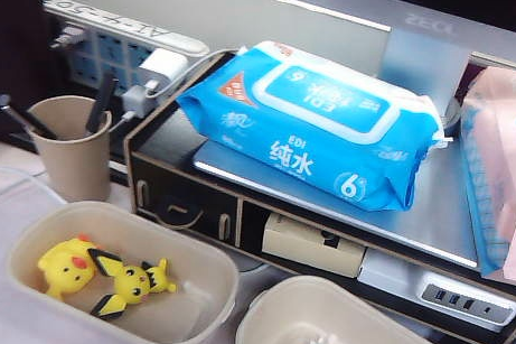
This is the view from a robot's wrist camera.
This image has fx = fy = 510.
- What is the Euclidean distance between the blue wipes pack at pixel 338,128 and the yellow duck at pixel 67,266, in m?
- Approximately 0.252 meters.
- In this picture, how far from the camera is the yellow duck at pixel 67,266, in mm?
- Roughly 429 millimeters from the viewpoint.
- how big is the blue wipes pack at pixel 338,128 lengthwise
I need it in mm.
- Somewhere around 188 millimeters.
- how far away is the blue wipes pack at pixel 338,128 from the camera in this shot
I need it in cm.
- 40.0 centimeters.
